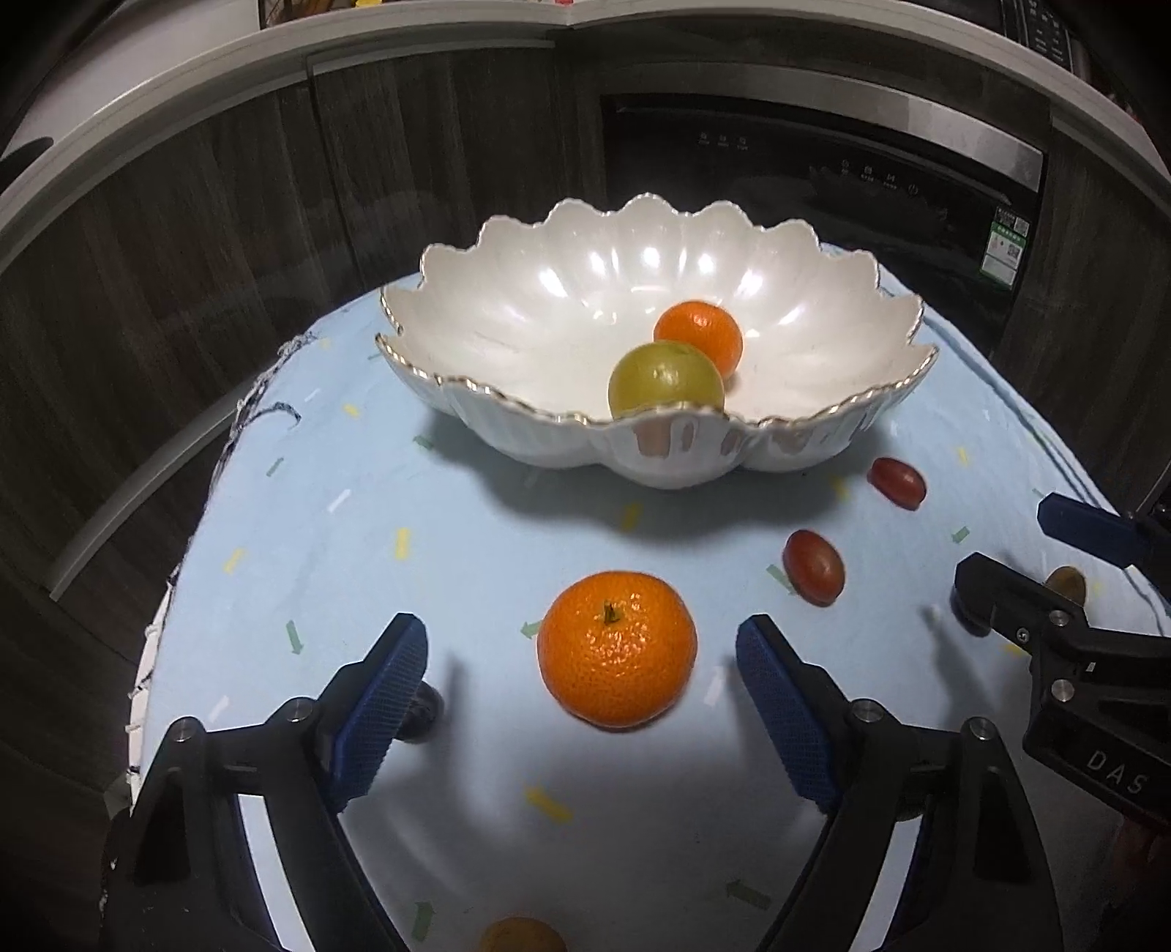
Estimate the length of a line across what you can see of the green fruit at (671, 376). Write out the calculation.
True span ≈ 4.4 cm
Opposite edges: (609, 381), (718, 373)
Span in the image = √((718 − 609)² + (381 − 373)²) = 109 px
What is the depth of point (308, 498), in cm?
19.9
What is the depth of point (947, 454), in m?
0.185
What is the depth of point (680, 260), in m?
0.295
